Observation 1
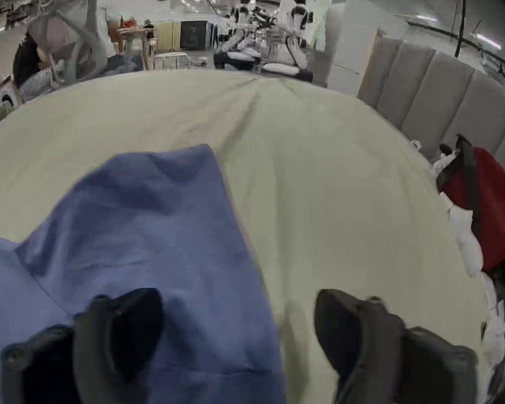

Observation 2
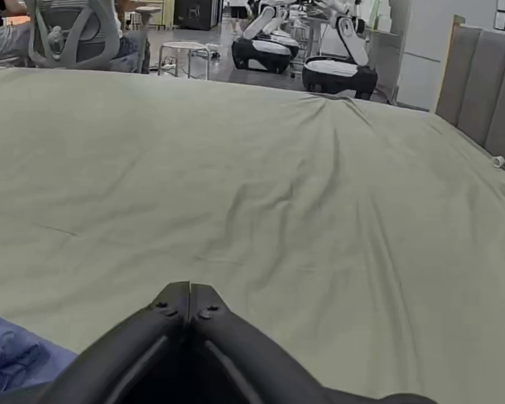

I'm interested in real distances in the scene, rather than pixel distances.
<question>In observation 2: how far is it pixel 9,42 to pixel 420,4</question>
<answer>The distance is about 324.6 centimeters.</answer>
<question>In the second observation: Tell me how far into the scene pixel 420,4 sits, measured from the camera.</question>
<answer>Estimated at 231.2 centimeters.</answer>
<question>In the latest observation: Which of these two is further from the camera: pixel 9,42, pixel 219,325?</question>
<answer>Pixel 9,42 is further away.</answer>
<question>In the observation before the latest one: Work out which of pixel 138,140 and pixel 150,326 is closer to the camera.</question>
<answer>Pixel 150,326 is closest.</answer>
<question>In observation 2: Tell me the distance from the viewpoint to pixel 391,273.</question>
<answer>About 36.4 centimeters from the camera.</answer>
